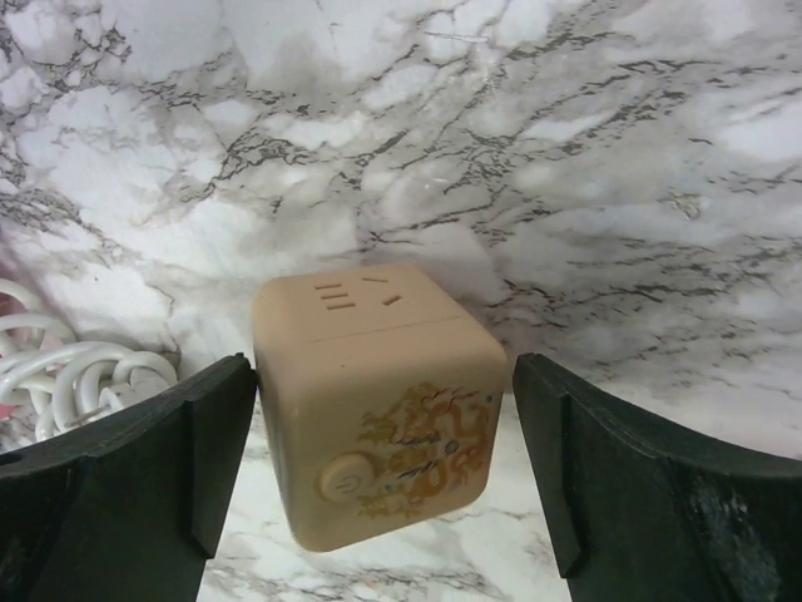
Find: distance between gripper tips and the beige cube plug. In meters, please.
approximately 0.041 m

